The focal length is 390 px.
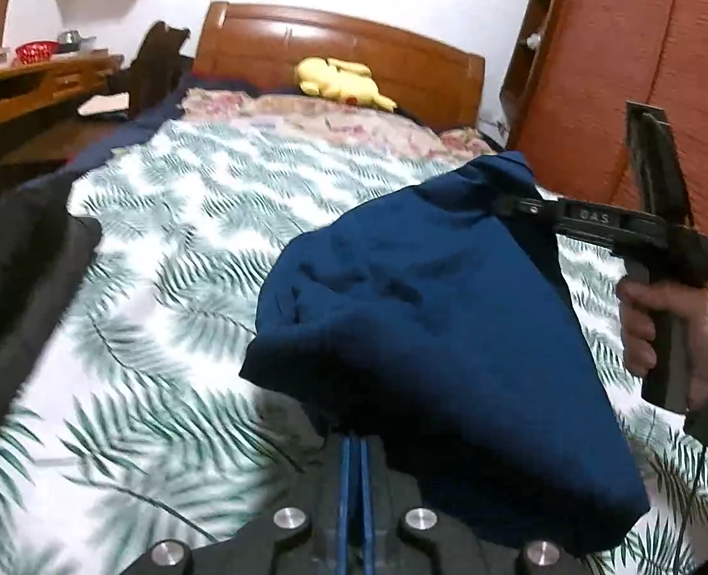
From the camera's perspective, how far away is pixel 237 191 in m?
0.597

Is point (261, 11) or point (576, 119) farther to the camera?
point (261, 11)

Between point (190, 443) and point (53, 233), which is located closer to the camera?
point (190, 443)

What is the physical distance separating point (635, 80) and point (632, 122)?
1.231 meters

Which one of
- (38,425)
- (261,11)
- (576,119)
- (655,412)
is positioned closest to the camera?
(38,425)

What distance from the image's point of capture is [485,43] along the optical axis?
70.56 inches

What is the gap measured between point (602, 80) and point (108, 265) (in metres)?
1.637

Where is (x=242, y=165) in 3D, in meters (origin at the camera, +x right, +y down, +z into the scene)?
(-0.217, -0.245, 0.728)

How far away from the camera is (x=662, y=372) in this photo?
0.218 m

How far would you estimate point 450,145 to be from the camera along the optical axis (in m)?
1.604

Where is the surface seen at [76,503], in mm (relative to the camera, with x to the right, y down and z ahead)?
(-143, 104, 140)

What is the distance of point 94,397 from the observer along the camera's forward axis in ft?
0.685

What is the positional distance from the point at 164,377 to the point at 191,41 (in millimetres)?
1941

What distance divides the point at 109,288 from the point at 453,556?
351 millimetres

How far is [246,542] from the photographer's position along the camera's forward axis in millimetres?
62

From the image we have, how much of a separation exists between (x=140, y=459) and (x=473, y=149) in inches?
69.61

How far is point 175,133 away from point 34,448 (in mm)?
930

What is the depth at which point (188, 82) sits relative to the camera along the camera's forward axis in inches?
55.87

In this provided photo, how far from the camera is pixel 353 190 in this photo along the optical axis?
73.9 cm

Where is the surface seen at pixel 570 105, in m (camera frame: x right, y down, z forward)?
(0.884, -0.786, 1.326)

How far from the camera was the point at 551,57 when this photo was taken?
1.442 m

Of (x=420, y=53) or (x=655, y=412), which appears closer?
(x=655, y=412)

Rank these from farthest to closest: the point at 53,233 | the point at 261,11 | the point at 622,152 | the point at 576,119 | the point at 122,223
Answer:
1. the point at 261,11
2. the point at 576,119
3. the point at 622,152
4. the point at 122,223
5. the point at 53,233
